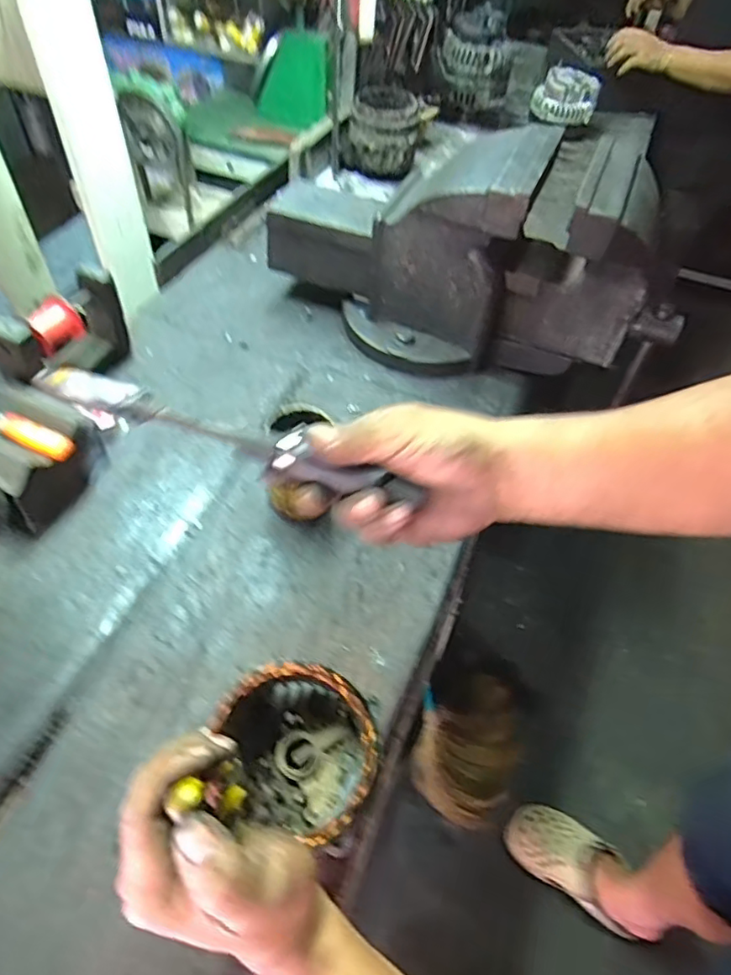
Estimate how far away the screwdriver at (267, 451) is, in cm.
38.6
